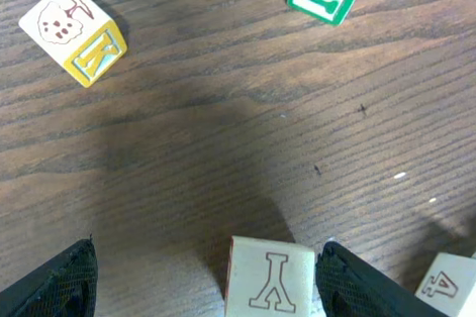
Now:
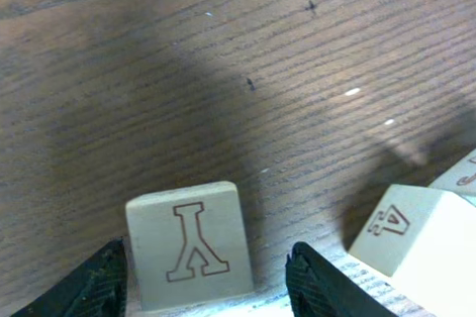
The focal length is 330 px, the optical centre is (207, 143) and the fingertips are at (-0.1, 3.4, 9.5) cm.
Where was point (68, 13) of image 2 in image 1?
[178, 117]
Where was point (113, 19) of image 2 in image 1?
[211, 121]
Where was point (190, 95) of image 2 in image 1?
[271, 179]
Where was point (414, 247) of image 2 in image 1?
[464, 308]
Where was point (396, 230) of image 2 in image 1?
[447, 293]
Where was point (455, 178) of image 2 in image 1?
out of view
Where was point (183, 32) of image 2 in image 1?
[263, 130]
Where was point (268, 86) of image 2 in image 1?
[331, 171]
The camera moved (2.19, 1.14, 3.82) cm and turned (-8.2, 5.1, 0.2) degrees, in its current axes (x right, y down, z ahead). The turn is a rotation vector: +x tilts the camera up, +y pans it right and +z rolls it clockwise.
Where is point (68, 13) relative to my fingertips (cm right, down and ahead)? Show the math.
Same point in image 1: (178, 117)
Lens distortion: small
With the camera's turn undone = (178, 117) rotated by (8.2, -5.1, -0.2) degrees = (147, 68)
Disparity in x = 147 - 68 = 79 px
Pixels from centre = 147 - 207 = -60 px
Depth = (focal length * move right - pixels from centre * move ahead) / disparity = (330 * 2.19 - (-60) * 3.82) / 79 = (722.7 - (-229.2)) / 79 = 951.9 / 79 = 12.0 cm
Right of the camera = (x - centre x) * depth / focal length = (68 - 207) * 12.0 / 330 = -5.1 cm
Down from the camera = (y - centre y) * depth / focal length = (13 - 143) * 12.0 / 330 = -4.7 cm
From the fingertips = (right, down, depth) - fingertips = (-5.1, -4.7, 12.0) - (-0.1, 3.4, 9.5) = (-5.0, -8.1, 2.5) cm
Would closing now pinch that exact spot? no
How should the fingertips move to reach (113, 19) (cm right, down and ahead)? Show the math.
Same point in image 1: (211, 121)
Lens distortion: small
With the camera's turn undone = (211, 121) rotated by (8.2, -5.1, -0.2) degrees = (181, 73)
Disparity in x = 181 - 113 = 68 px
Pixels from centre = 181 - 207 = -26 px
Depth = (focal length * move right - pixels from centre * move ahead) / disparity = (330 * 2.19 - (-26) * 3.82) / 68 = (722.7 - (-99.32)) / 68 = 822.02 / 68 = 12.1 cm
Right of the camera = (x - centre x) * depth / focal length = (113 - 207) * 12.1 / 330 = -3.4 cm
Down from the camera = (y - centre y) * depth / focal length = (19 - 143) * 12.1 / 330 = -4.5 cm
From the fingertips = (right, down, depth) - fingertips = (-3.4, -4.5, 12.1) - (-0.1, 3.4, 9.5) = (-3.3, -7.9, 2.6) cm
Would closing now pinch that exact spot? no
